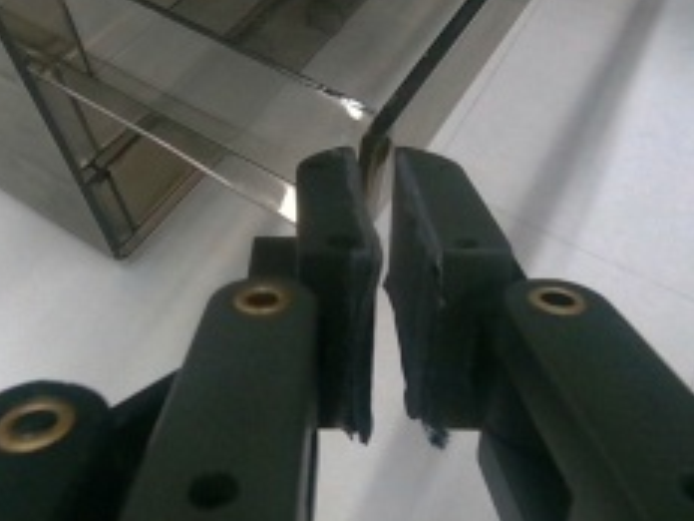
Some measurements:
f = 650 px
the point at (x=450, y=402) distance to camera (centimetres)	9.2
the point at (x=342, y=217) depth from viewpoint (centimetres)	9.3
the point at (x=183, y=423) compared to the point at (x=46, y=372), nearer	point at (x=183, y=423)
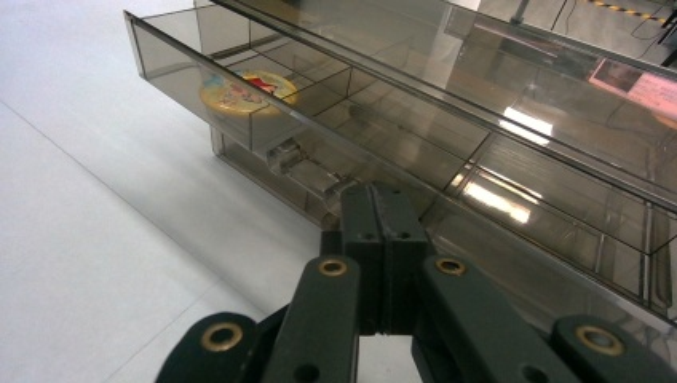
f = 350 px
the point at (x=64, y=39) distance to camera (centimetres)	32.7
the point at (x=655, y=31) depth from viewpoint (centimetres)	253.8
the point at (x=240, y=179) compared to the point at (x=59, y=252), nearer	point at (x=59, y=252)
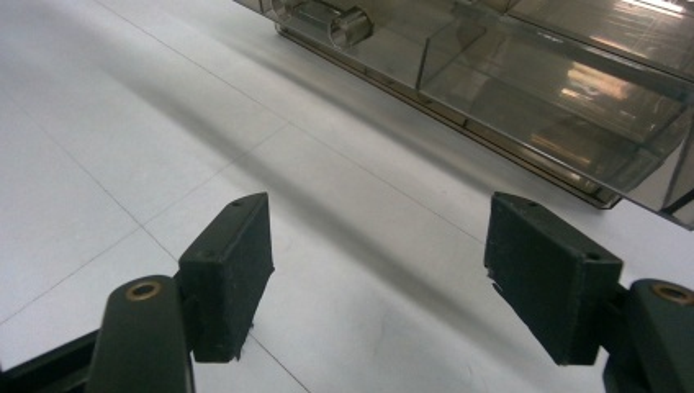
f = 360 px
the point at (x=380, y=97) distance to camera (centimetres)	21.9
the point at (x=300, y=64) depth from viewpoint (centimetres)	23.7
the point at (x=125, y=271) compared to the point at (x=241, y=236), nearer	point at (x=241, y=236)
